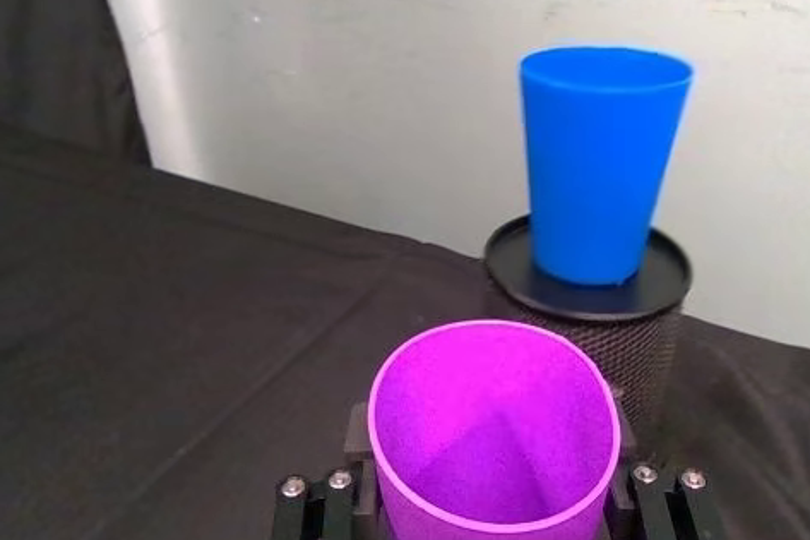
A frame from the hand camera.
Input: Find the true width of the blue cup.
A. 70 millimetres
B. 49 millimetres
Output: B. 49 millimetres
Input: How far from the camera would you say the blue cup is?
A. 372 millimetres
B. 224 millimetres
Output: B. 224 millimetres
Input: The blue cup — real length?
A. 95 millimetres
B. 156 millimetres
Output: A. 95 millimetres
